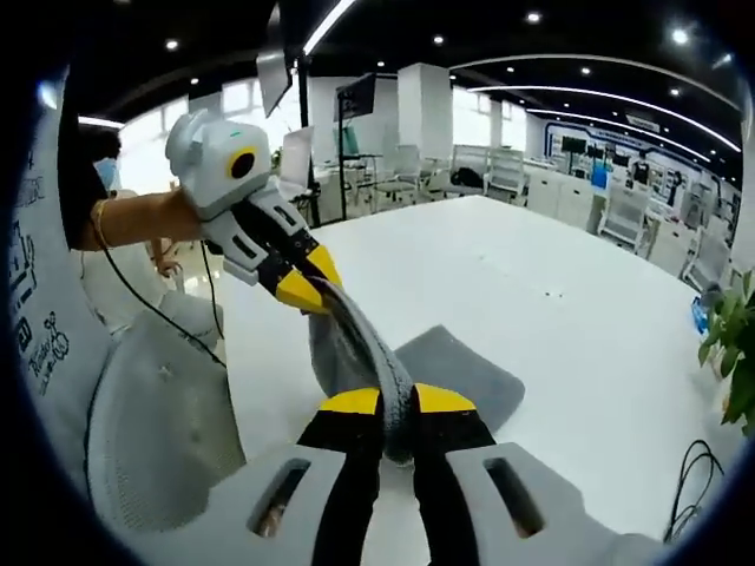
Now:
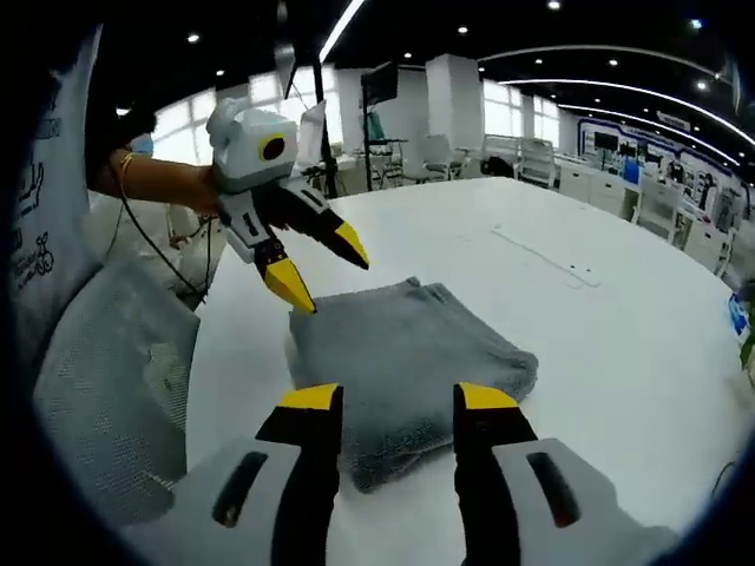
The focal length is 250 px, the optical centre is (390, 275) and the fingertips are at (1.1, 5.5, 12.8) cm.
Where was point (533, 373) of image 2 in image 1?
[520, 395]
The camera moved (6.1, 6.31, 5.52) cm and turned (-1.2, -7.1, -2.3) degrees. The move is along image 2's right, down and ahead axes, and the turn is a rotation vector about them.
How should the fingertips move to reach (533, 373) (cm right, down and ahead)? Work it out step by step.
Match in image 1: (520, 395)
Lens distortion: too large to triangulate
Estimated depth ≈ 17.3 cm
Right of the camera ≈ 12.0 cm
Down from the camera ≈ 8.2 cm
Offset = (right, down, depth) − fingertips = (12.0, 8.2, 17.3) − (1.1, 5.5, 12.8) = (10.9, 2.7, 4.5) cm
Between the fingers? no
